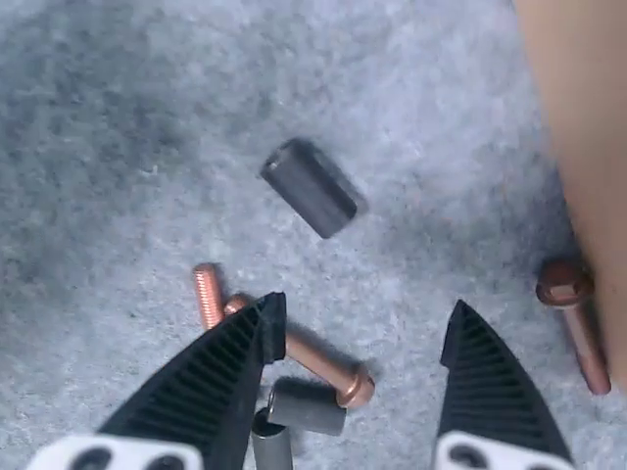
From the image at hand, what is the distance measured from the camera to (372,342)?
0.198m

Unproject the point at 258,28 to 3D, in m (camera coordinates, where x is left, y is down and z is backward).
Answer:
(0.021, -0.068, -0.147)

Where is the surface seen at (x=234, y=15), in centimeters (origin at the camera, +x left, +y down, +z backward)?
(2.9, -7.2, -14.5)

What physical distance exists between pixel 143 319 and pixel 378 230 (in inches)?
4.26

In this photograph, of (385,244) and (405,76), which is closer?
(405,76)

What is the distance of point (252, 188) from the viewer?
169mm

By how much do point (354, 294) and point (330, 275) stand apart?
0.014m

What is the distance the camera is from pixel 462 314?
4.71 inches

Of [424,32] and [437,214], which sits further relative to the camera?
[437,214]

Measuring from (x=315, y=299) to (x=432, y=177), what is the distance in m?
0.070

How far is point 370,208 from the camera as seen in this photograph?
0.172 m

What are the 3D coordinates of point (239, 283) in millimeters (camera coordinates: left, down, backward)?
(35, 20, -185)

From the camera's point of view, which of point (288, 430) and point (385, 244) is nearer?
point (385, 244)

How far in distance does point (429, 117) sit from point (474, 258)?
0.062 m

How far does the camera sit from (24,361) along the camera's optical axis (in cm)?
20.0

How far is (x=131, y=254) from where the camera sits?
0.180 m

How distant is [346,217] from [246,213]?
0.135 ft

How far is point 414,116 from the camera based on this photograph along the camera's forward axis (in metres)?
0.159

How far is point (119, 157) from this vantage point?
0.537 ft

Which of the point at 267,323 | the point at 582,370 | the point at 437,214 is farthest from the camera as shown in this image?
the point at 582,370

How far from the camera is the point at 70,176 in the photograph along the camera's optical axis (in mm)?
166

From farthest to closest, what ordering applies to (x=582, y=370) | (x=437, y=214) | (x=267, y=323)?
(x=582, y=370) → (x=437, y=214) → (x=267, y=323)

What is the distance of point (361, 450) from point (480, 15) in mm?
201
